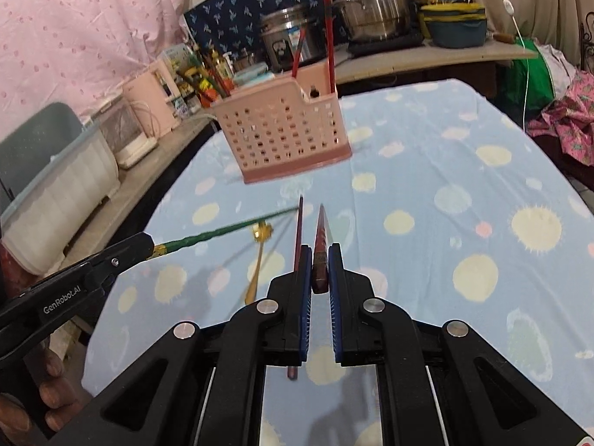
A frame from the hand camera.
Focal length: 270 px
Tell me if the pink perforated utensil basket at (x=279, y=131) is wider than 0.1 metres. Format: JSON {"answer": true}
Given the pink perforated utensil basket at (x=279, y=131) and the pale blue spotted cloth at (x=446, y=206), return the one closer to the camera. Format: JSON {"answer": "pale blue spotted cloth"}
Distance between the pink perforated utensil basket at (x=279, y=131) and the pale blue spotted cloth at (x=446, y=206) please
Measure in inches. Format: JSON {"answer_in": 10.0}
